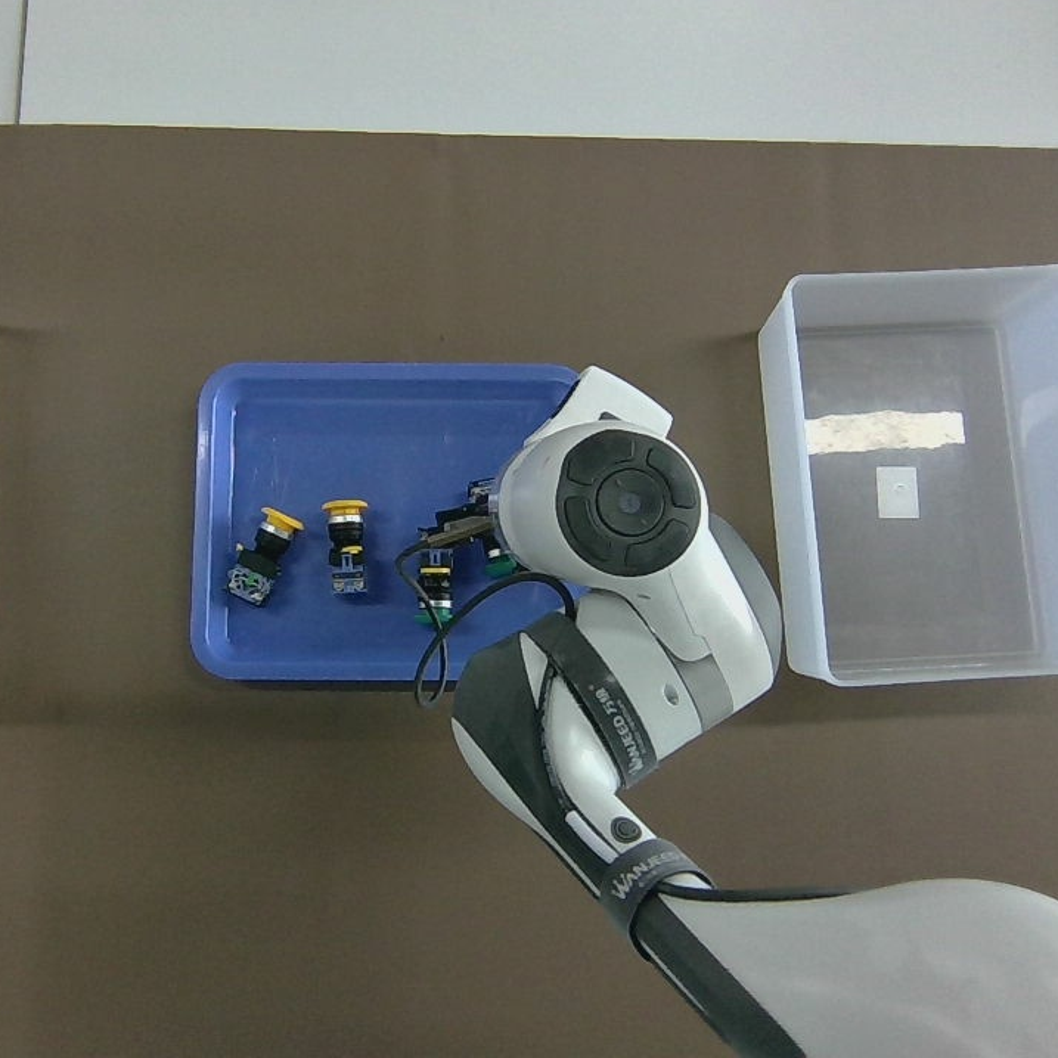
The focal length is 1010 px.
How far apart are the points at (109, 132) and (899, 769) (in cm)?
89.7
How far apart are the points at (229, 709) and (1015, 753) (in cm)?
66.7
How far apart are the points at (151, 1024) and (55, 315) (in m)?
0.607
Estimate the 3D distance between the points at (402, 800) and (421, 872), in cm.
6.1
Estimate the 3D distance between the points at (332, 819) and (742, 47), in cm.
79.7
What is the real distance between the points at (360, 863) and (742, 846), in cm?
32.1
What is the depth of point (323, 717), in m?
0.858
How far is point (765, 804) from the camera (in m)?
0.852
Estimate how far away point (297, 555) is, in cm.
87.1
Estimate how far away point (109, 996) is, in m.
0.822
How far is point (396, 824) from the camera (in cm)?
85.1
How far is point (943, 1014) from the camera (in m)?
0.367
